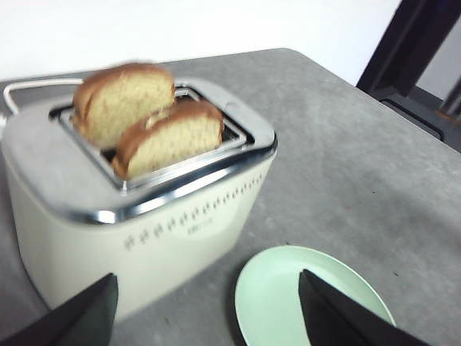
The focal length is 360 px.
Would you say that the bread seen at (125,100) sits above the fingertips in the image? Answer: yes
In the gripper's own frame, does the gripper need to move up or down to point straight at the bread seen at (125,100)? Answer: up
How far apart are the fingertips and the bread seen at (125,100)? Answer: 25.1 cm
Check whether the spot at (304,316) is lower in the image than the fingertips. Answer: yes
